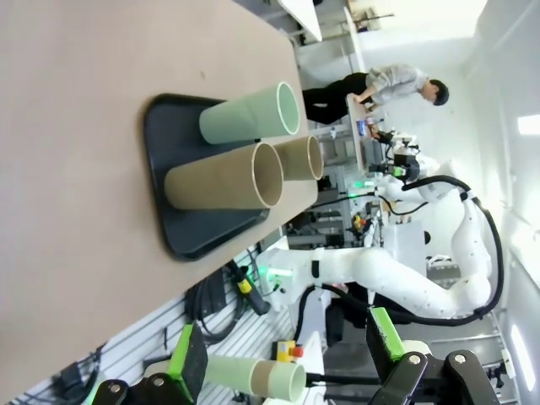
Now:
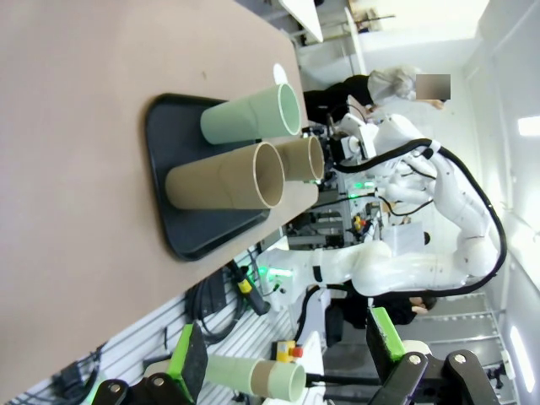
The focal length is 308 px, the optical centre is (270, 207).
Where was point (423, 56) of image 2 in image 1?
[422, 55]
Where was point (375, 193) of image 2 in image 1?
[374, 192]
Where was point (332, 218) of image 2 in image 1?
[332, 217]
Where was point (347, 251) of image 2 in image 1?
[347, 252]
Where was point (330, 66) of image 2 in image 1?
[329, 64]
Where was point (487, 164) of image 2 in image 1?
[487, 162]
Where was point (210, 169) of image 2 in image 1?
[209, 169]
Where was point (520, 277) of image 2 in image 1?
[520, 275]
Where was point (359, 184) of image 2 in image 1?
[359, 183]
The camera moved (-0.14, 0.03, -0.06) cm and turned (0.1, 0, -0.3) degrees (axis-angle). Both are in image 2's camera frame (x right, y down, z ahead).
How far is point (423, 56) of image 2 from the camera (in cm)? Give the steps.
In image 1: (422, 55)
Lens distortion: too large to triangulate
Depth ≈ 355.0 cm
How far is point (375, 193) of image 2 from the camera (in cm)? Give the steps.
In image 1: (374, 192)
Lens distortion: small
Without the rotation = (374, 192) rotated by (-0.1, 0, 0.3) degrees = (374, 193)
Shift in x = 374 - 375 = -1 px, too small to triangulate
Depth ≈ 223.7 cm
